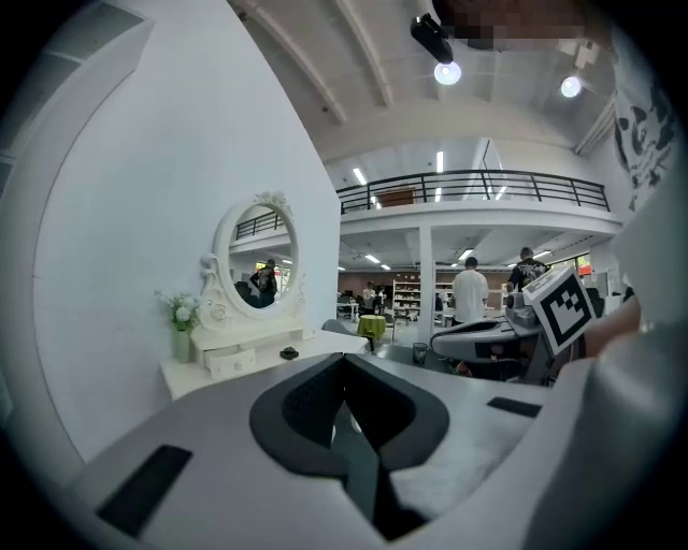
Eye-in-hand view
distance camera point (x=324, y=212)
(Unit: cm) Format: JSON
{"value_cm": 139.6}
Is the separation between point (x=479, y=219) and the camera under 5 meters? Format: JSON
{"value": true}
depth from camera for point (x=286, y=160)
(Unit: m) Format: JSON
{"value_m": 0.948}
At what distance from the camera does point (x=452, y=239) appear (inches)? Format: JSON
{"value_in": 133.9}
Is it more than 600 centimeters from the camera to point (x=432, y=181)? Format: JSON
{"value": false}
